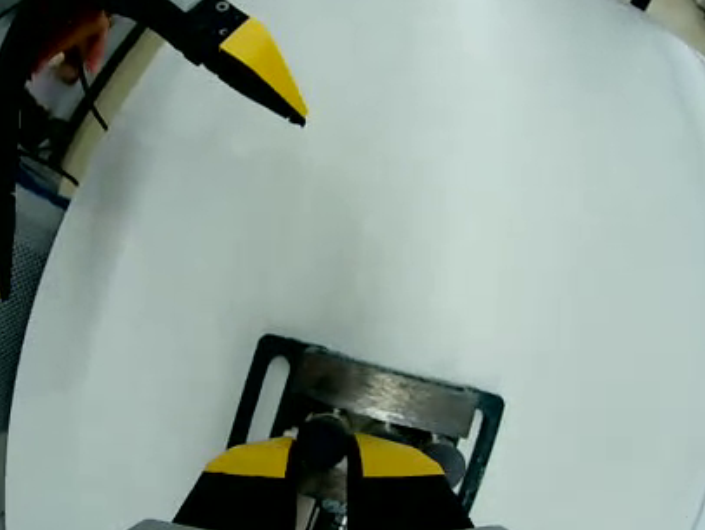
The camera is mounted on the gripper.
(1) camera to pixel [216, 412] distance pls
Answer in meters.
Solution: 0.179m
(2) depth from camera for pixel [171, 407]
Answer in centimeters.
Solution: 17.8cm
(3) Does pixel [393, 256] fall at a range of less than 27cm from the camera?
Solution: yep
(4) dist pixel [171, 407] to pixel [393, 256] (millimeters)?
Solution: 152mm
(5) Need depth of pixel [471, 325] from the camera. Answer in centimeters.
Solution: 19.3cm
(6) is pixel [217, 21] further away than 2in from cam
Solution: yep
